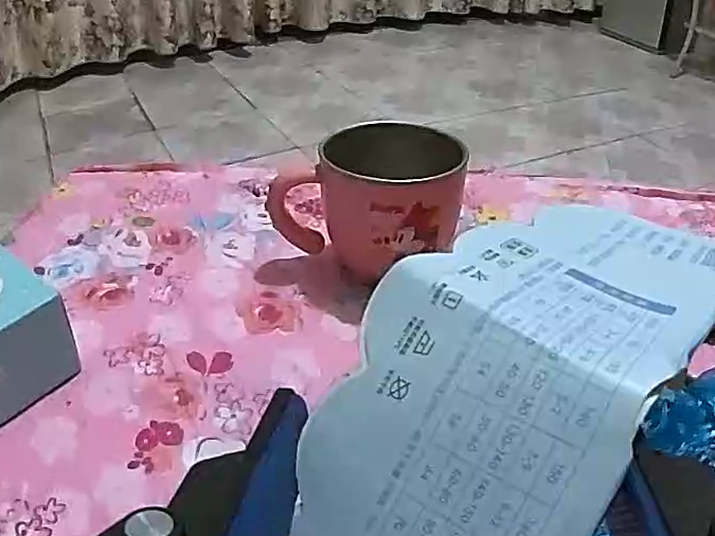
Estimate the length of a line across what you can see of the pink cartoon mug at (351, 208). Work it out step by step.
True span: about 10.8 cm
Edge pixels: (287, 239), (467, 155)
Span in the image = sqrt((467 - 287)^2 + (239 - 155)^2) = 199 px
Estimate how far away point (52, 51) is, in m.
1.81
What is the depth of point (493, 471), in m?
0.09
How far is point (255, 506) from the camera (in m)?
0.08
